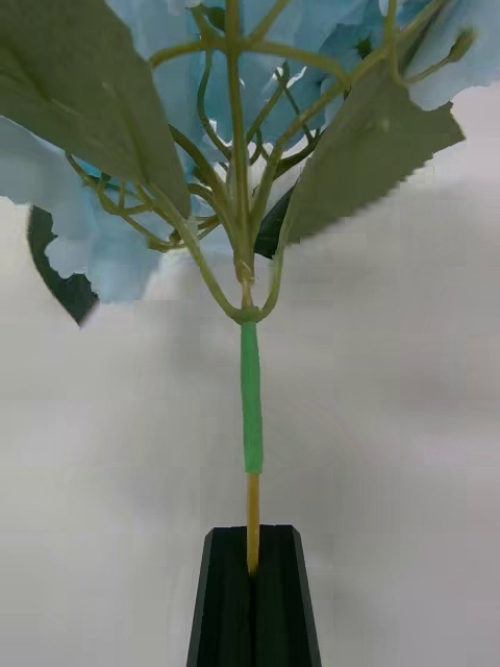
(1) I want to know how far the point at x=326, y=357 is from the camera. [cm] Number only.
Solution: 15
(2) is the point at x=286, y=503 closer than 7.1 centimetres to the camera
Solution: no
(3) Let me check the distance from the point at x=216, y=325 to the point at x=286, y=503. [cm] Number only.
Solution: 7
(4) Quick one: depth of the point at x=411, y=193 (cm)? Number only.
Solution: 17
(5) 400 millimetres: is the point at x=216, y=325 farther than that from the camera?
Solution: no
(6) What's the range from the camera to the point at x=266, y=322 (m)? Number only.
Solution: 0.16
